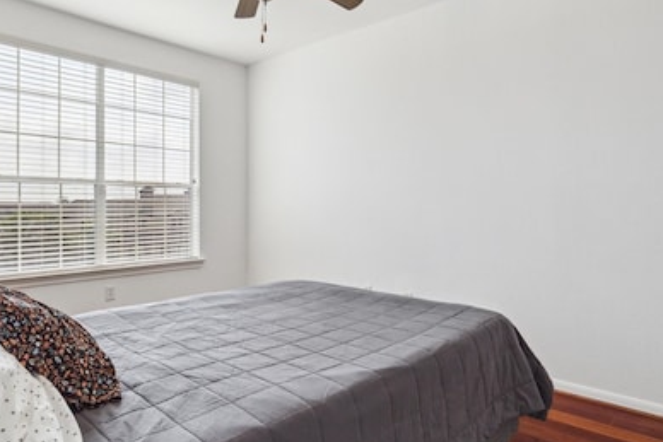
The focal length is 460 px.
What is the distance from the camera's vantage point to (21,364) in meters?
1.01

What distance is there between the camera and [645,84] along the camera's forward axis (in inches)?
102

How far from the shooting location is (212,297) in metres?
2.46

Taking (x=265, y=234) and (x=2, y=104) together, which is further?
(x=265, y=234)

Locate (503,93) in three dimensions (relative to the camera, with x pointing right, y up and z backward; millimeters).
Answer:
(1154, 866, -3118)

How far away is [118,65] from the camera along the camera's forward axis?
152 inches

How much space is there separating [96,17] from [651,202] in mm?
4036

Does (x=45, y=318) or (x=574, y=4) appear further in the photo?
(x=574, y=4)

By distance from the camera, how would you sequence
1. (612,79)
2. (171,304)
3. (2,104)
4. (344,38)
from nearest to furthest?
(171,304), (612,79), (2,104), (344,38)

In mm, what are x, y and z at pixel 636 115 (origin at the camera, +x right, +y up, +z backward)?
(1718, 600, -2623)

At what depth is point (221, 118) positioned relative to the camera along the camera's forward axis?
463 centimetres

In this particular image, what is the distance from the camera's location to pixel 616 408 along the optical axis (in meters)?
2.68

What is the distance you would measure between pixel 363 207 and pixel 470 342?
2.22 metres

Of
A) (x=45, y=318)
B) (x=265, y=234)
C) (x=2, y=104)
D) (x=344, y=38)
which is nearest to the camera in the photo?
(x=45, y=318)

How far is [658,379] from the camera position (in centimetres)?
259

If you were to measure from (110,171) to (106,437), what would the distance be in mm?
3252

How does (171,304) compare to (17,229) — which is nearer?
(171,304)

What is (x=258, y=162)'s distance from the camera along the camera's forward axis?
4799 millimetres

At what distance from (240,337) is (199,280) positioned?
2.81 m

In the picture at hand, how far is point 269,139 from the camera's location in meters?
4.68

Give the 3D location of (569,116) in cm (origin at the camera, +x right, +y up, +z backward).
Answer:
(146, 64, -285)

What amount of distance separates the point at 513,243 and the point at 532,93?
985 mm

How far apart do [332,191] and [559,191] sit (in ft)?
6.23
